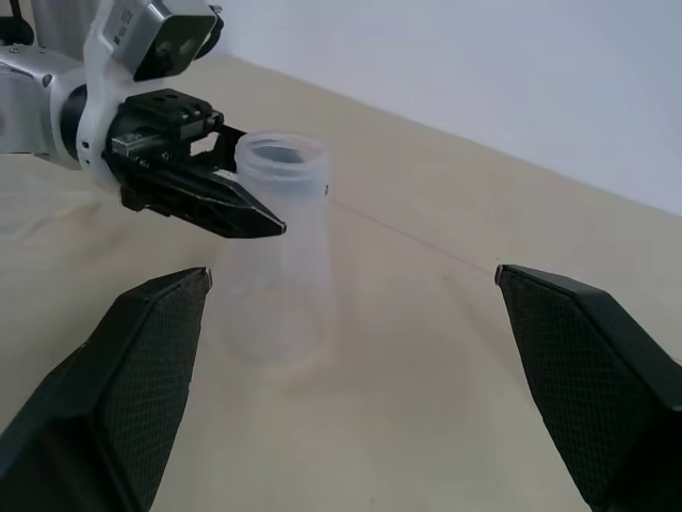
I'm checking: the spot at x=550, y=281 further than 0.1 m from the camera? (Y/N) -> N
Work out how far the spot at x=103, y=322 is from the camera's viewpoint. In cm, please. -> 6.9 cm or so.
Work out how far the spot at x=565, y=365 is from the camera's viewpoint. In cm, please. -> Roughly 7.3 cm from the viewpoint.
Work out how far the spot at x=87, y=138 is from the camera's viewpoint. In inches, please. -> The camera is 8.1 in from the spot at x=87, y=138.
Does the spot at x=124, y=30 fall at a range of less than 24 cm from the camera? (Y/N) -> Y
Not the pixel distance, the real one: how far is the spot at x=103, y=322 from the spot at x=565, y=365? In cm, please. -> 7.9 cm or so.
